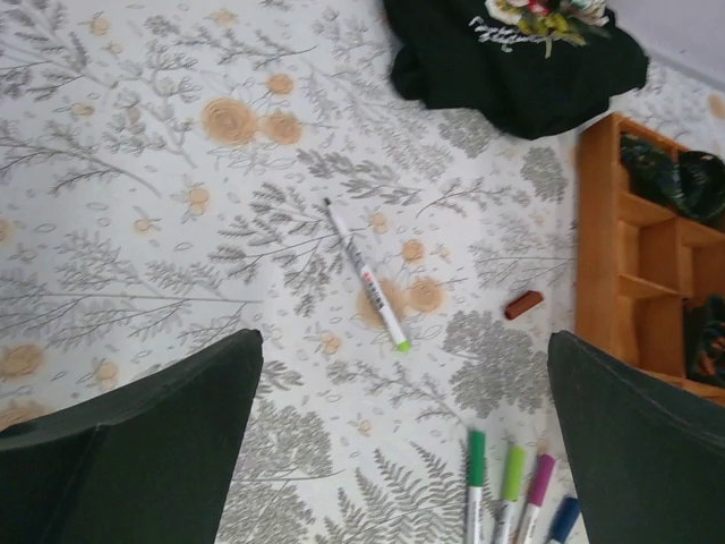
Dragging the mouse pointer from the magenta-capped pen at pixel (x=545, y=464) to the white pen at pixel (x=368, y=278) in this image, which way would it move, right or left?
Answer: Left
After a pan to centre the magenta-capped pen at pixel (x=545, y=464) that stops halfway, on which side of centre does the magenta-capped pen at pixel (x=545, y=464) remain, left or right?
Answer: Right
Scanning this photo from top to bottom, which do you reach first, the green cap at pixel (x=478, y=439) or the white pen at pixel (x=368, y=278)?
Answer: The white pen
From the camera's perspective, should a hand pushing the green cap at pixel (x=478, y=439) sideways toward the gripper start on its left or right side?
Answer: Right
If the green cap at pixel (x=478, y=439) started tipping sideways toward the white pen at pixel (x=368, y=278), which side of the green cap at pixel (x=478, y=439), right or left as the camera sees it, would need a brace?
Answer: Left
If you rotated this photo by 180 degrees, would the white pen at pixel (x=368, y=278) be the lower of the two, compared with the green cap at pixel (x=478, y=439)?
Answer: Yes
